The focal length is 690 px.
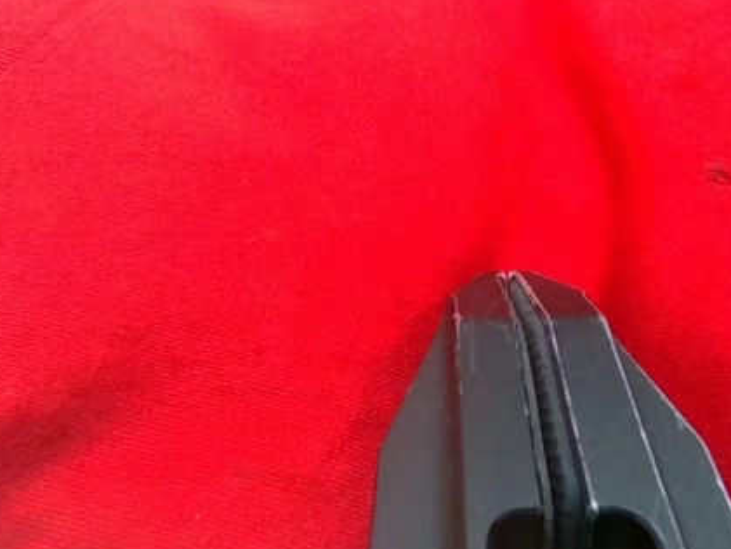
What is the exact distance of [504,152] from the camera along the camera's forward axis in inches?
4.42

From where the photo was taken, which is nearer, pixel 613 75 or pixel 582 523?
pixel 582 523

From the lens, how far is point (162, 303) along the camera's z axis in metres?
0.096

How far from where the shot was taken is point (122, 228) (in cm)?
10.2

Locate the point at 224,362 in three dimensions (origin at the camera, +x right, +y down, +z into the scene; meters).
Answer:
(-0.018, 0.011, 0.093)

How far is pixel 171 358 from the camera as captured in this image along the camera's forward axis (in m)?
0.093

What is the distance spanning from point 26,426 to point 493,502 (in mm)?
61

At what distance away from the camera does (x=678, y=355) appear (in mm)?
86

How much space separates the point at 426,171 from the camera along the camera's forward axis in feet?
0.357

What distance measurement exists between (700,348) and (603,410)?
31mm

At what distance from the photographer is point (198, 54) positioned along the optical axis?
123mm

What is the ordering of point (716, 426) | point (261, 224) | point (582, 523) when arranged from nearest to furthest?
1. point (582, 523)
2. point (716, 426)
3. point (261, 224)

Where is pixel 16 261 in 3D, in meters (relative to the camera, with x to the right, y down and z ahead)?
(-0.048, -0.002, 0.100)

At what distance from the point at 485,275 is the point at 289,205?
0.111 ft

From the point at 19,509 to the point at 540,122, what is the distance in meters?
0.095

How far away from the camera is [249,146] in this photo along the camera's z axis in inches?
4.30

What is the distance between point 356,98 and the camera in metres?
0.116

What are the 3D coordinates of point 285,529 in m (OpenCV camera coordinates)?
(-0.009, 0.029, 0.082)

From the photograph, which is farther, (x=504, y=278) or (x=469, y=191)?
(x=469, y=191)

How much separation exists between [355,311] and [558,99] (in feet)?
0.187

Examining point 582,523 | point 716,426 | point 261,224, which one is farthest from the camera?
point 261,224

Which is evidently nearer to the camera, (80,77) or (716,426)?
(716,426)

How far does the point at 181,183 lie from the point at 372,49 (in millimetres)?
43
